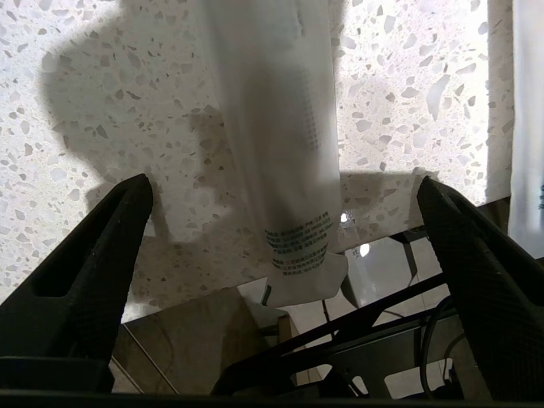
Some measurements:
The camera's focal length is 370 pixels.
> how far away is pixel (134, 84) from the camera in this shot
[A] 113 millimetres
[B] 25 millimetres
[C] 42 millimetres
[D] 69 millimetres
A
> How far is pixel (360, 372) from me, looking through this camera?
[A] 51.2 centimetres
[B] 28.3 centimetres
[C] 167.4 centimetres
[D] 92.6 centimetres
B
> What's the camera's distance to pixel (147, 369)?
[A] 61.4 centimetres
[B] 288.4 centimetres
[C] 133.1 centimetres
A
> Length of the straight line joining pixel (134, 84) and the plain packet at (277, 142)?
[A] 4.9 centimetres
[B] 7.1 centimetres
A
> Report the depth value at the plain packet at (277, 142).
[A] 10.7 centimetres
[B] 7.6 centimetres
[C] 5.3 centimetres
A
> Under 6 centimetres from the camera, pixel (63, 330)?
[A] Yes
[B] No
B
